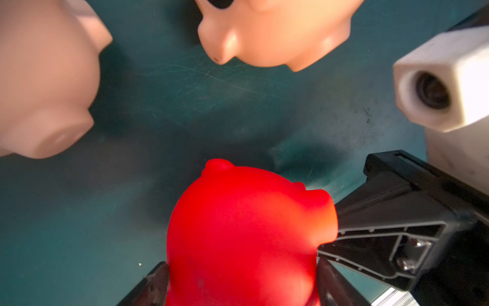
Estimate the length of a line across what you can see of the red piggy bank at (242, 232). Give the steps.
Real size ≈ 9.7 cm
Edge pixels: (168, 232), (337, 234)
Apparent size = √((337 − 168)² + (234 − 232)²) = 169 px
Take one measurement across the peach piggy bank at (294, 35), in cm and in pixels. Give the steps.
Real size ≈ 8.7 cm
Edge pixels: (199, 35), (349, 35)
Apparent size = 349 − 199 = 150 px
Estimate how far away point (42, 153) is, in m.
0.077
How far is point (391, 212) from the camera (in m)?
0.118
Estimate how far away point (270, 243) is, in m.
0.086
